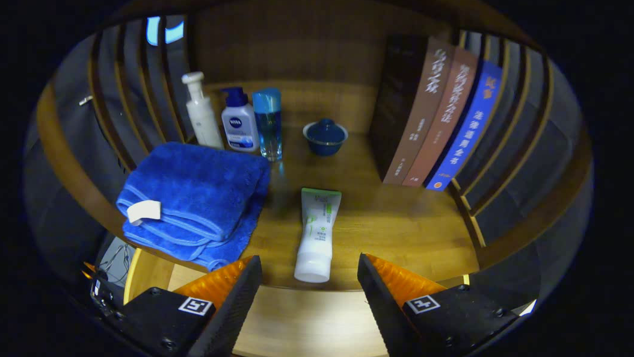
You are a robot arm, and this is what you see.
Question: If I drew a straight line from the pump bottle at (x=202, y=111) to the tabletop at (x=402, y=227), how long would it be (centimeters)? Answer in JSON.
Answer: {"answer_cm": 35.9}

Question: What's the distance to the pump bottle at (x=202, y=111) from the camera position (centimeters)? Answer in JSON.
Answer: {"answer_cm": 25.3}

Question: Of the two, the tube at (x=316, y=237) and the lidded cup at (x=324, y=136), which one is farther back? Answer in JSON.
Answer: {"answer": "lidded cup"}

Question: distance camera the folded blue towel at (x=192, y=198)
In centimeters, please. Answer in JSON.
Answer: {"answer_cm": 18.3}

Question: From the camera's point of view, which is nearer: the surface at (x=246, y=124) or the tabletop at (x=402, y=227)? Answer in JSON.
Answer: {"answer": "tabletop at (x=402, y=227)"}

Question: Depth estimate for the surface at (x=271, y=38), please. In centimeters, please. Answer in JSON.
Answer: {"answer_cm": 26.1}

